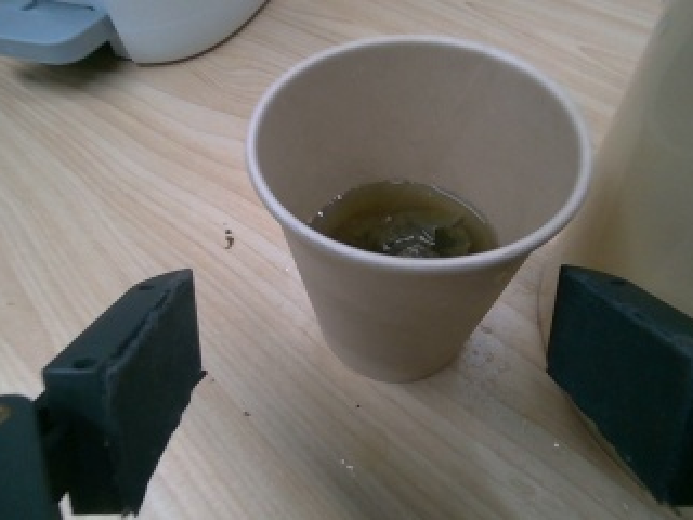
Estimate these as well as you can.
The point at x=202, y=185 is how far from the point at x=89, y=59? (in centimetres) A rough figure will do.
13 centimetres
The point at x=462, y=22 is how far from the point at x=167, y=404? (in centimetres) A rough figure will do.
27 centimetres
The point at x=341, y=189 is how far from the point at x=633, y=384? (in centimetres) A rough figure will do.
10 centimetres
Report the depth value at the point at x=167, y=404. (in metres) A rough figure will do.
0.08 metres
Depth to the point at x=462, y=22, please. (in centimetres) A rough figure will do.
28 centimetres
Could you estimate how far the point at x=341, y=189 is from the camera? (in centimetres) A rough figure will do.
15 centimetres
